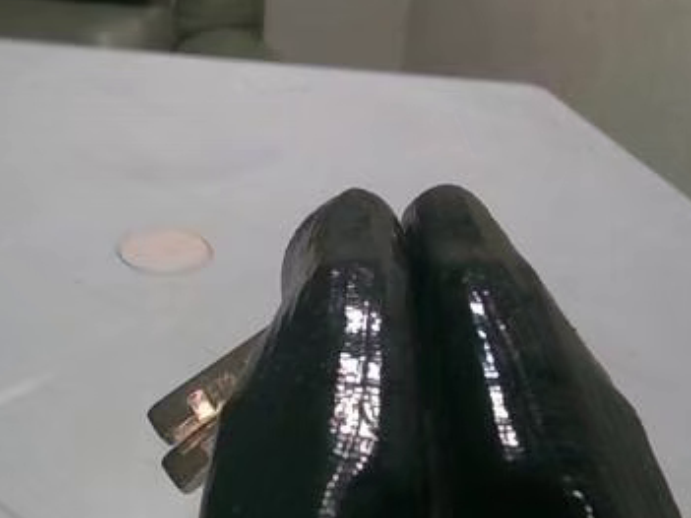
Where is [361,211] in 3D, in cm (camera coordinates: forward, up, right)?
(8.8, 0.5, 0.2)

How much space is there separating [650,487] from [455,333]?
0.019 meters

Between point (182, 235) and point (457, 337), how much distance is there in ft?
1.294

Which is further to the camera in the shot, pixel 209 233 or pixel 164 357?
pixel 209 233

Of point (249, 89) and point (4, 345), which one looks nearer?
point (4, 345)

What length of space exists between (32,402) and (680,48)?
0.740 meters

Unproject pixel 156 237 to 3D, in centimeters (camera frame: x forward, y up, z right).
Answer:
(44.5, 1.3, -10.5)

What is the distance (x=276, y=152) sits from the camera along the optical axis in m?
0.598

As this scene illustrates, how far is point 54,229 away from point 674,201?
1.429 ft

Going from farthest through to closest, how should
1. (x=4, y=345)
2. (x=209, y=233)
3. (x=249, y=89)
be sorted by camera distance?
(x=249, y=89)
(x=209, y=233)
(x=4, y=345)

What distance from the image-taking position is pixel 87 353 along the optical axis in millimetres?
350

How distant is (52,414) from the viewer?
0.314 meters

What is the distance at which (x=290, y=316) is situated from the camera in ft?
0.237

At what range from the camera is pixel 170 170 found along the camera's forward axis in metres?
0.525

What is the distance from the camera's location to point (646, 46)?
2.830 ft

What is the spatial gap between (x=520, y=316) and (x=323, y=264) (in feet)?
0.060

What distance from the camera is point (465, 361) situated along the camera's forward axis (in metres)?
0.068

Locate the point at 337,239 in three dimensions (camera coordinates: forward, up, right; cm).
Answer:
(7.9, 0.2, -0.1)

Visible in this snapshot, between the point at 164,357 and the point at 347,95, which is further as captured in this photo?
the point at 347,95

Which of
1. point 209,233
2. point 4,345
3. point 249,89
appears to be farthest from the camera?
point 249,89

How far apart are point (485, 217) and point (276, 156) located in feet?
1.649

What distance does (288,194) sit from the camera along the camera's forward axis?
0.516 metres

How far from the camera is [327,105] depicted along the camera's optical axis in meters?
0.796
